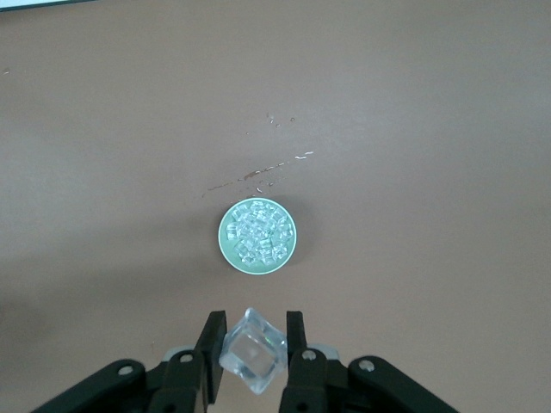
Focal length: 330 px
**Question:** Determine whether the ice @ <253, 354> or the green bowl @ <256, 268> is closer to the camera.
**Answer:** Closer: the ice

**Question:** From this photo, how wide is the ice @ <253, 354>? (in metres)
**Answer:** Approximately 0.029 metres.

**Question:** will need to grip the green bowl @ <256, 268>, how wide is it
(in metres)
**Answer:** I'd say 0.135 metres.

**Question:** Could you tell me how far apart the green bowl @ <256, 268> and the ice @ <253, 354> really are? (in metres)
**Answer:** I'd say 0.445 metres.

